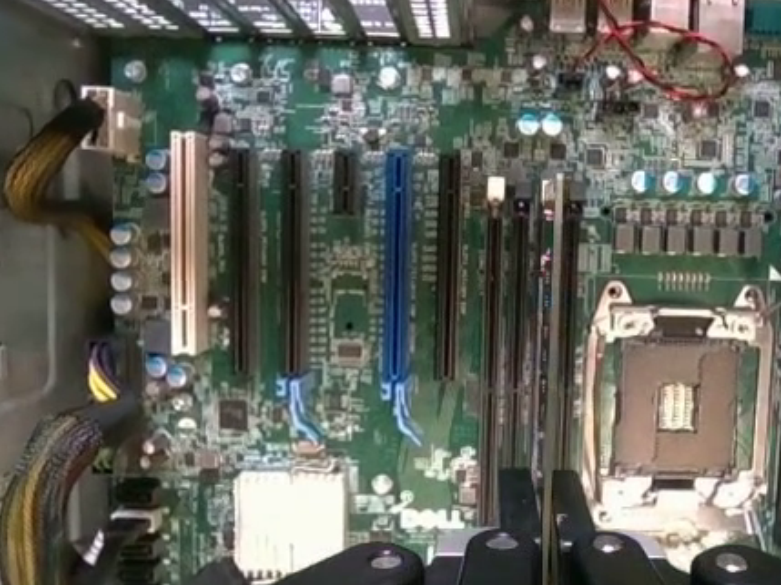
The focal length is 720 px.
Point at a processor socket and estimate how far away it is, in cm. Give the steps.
Location: (678, 400)
Edges: (584, 390), (769, 397)
Size in pixels = √((769 − 584)² + (397 − 390)²) = 185 px
Physical size ≈ 7.8 cm
Depth = focal length × physical size ÷ size in pixels = 720 × 7.8 ÷ 185 = 30.4 cm
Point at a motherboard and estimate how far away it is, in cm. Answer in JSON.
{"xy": [339, 336], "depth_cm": 29.3}
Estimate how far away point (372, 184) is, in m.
0.288
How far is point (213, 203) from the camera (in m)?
0.286
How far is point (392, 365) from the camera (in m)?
0.286
